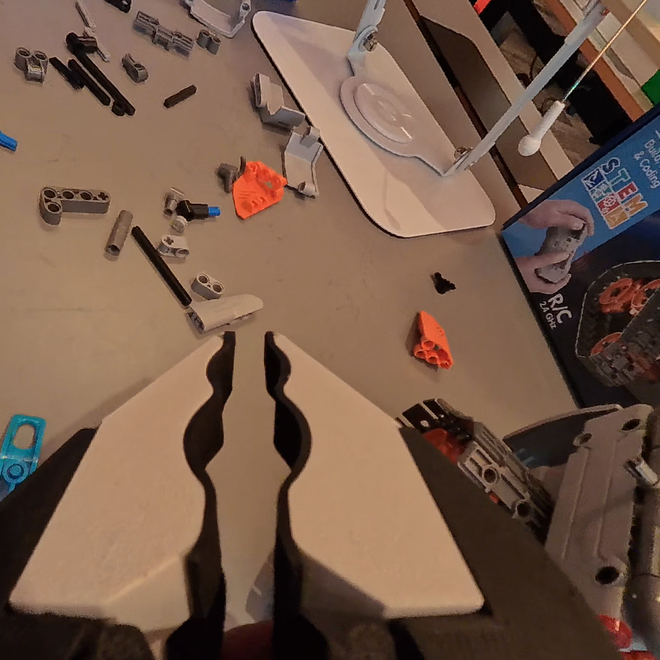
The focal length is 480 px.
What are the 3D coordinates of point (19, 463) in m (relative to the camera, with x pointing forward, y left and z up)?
(0.136, 0.103, -0.044)

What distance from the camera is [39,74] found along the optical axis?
24.0cm

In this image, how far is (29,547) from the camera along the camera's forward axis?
0.196 ft

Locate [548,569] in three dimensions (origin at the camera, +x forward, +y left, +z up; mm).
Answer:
(71, -30, -35)

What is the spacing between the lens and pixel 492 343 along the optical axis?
36.1cm

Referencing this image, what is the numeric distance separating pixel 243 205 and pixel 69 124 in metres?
0.100

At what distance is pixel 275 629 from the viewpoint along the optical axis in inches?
6.62

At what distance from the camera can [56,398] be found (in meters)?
0.167

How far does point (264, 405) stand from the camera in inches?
8.76

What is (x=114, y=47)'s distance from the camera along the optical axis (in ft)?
0.960

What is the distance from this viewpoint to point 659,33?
28.6 cm

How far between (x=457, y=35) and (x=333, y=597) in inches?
28.78

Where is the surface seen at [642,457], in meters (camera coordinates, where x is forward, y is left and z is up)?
(0.164, -0.093, -0.042)

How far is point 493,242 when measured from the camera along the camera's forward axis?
17.33 inches
